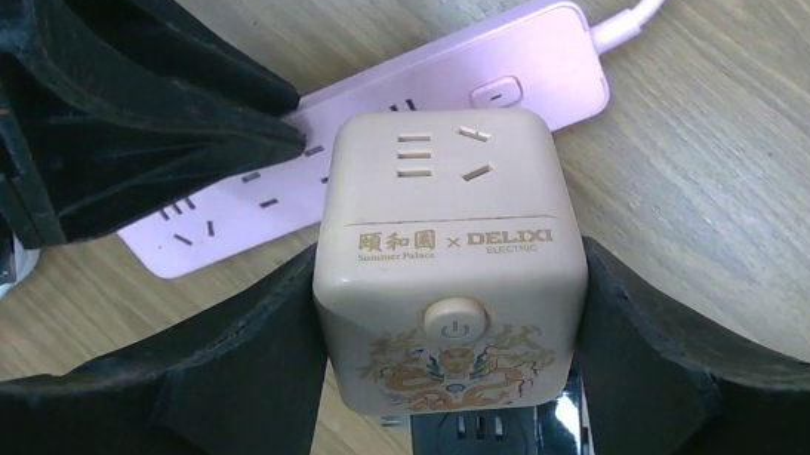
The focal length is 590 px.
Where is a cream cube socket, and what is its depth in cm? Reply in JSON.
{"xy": [452, 274], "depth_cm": 11.4}
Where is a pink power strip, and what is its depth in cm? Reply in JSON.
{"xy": [530, 57], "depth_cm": 21.1}
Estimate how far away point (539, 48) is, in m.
0.211
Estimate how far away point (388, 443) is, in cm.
26.3
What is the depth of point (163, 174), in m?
0.177
